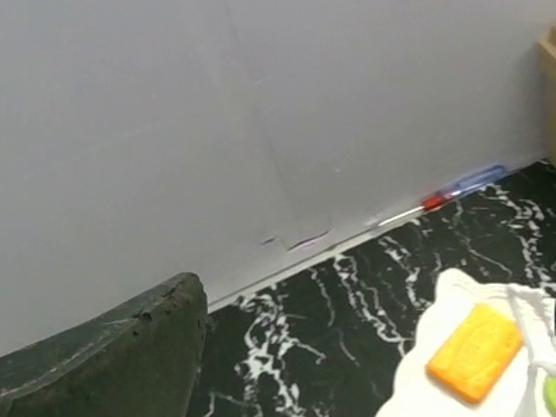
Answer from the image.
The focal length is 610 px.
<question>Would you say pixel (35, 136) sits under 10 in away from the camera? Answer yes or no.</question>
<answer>No</answer>
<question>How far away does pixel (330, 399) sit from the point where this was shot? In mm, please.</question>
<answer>~616 mm</answer>
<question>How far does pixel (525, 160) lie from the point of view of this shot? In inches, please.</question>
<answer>~30.3 in</answer>
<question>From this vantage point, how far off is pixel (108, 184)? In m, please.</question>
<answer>~0.622 m</answer>
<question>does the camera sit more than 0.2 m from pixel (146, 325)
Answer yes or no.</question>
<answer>No</answer>
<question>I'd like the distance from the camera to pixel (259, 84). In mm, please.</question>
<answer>~606 mm</answer>
